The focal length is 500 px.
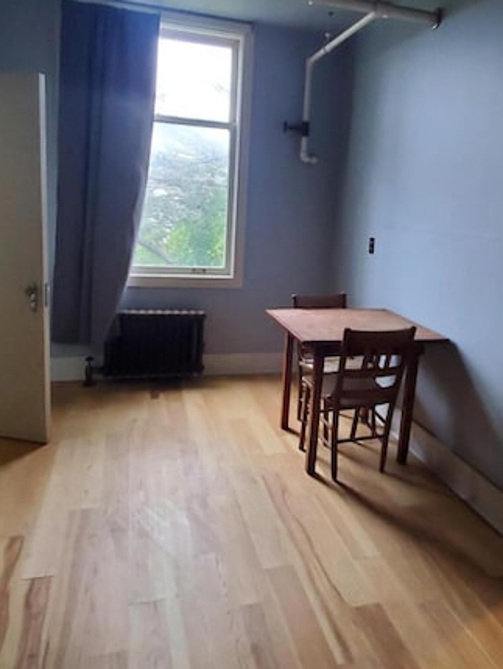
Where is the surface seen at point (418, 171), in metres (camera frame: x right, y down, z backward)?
(1.04, -1.02, -2.95)

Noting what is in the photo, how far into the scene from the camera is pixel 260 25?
369cm

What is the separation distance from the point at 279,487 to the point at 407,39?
2809mm

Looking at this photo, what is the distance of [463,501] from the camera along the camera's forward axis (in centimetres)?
257

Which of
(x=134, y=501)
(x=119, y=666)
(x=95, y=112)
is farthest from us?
(x=95, y=112)

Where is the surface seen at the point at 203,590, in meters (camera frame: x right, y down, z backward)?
(-0.16, 0.94, -1.99)

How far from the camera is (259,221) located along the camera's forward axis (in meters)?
4.08

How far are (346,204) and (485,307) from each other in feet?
6.09

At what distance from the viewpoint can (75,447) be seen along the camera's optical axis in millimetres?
3044

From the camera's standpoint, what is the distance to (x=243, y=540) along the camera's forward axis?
2.26m

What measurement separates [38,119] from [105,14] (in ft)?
4.26

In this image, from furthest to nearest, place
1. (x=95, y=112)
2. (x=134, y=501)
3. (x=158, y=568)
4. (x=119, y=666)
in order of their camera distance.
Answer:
1. (x=95, y=112)
2. (x=134, y=501)
3. (x=158, y=568)
4. (x=119, y=666)

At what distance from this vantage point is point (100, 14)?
336 centimetres

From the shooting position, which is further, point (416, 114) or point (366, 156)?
point (366, 156)

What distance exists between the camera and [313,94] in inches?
154

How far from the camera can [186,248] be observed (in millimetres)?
4054

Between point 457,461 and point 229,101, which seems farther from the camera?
point 229,101

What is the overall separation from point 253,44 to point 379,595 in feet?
12.2

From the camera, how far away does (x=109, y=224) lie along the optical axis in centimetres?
369

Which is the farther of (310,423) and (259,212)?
(259,212)

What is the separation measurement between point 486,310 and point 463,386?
1.45ft

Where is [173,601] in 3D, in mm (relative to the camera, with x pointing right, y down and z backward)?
(-265, 949, -1942)

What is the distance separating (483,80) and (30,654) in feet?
9.81
